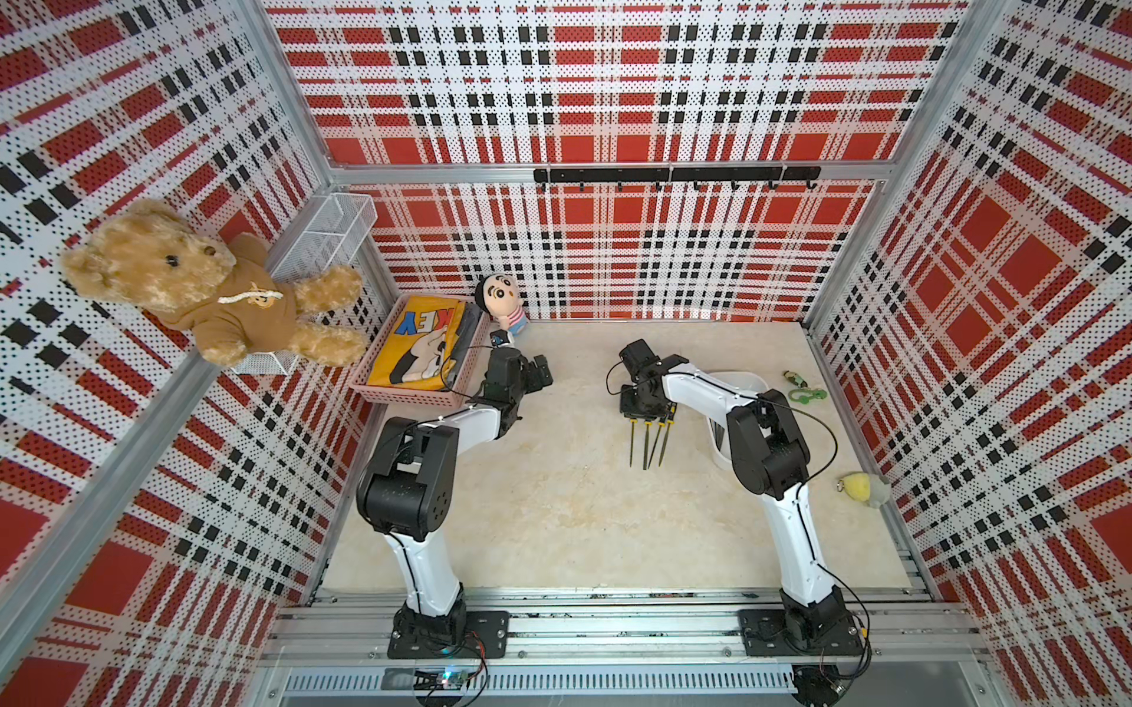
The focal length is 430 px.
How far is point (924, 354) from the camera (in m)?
0.870
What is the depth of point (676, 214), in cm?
103.0
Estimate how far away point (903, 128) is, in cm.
87.0
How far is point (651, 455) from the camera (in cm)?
97.6
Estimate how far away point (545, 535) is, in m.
0.865
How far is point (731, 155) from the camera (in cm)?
91.3
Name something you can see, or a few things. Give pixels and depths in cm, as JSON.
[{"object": "aluminium front rail", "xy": [629, 621], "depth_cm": 77.5}, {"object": "yellow printed folded cloth", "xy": [418, 349], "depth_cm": 108.7}, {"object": "pink perforated basket", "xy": [421, 396], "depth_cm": 102.1}, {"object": "yellow plush ball", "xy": [857, 484], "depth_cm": 87.7}, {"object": "cartoon boy plush doll", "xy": [497, 293], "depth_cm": 110.6}]
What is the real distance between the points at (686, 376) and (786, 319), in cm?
68.9
